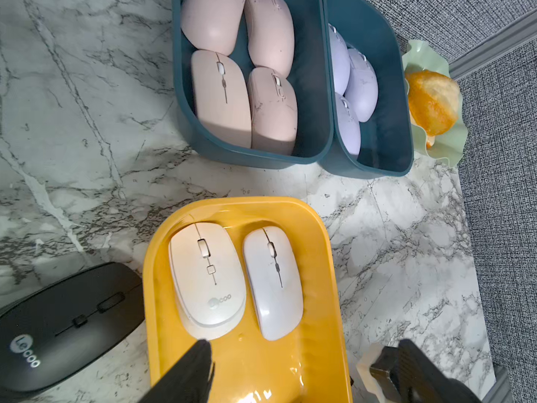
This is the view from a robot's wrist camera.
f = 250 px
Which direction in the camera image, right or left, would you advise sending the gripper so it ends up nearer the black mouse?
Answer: left
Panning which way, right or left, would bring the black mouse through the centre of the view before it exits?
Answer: left
